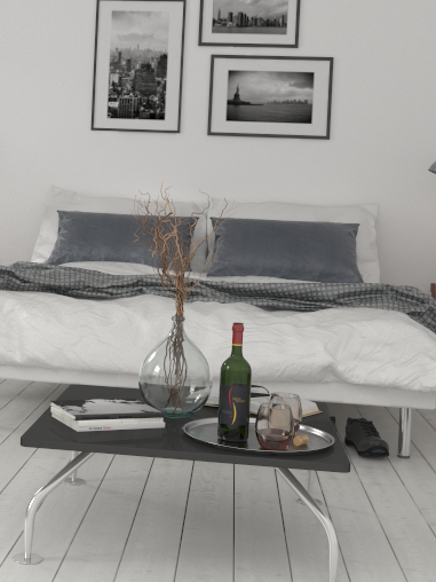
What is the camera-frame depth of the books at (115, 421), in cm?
278.9
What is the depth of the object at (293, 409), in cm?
273.3
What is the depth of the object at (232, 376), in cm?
264.8
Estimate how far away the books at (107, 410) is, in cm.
279.6
